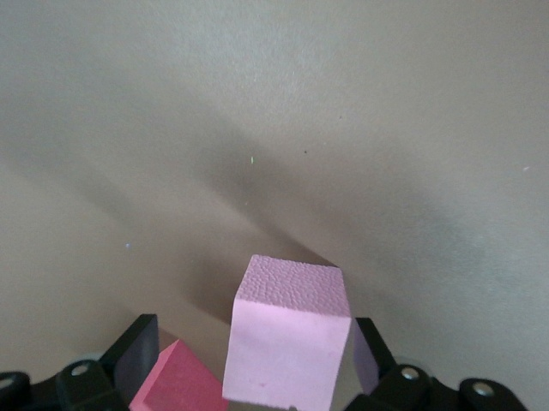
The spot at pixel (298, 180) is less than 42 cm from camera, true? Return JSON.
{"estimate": true}
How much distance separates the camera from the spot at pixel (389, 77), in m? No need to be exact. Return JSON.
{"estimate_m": 0.19}
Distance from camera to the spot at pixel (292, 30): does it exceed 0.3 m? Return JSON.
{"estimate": false}
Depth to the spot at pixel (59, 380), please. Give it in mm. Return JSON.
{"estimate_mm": 102}
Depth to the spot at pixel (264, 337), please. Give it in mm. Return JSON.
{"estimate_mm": 171}
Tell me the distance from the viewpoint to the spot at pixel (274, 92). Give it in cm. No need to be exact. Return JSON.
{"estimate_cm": 20}
